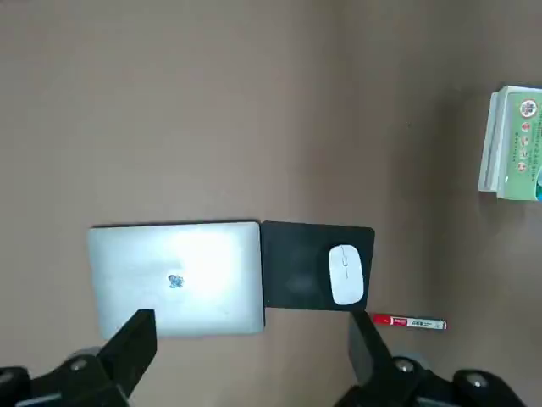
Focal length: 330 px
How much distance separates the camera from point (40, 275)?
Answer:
59.4 cm
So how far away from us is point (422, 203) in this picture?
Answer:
59.1 cm
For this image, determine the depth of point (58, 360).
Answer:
62.0 cm
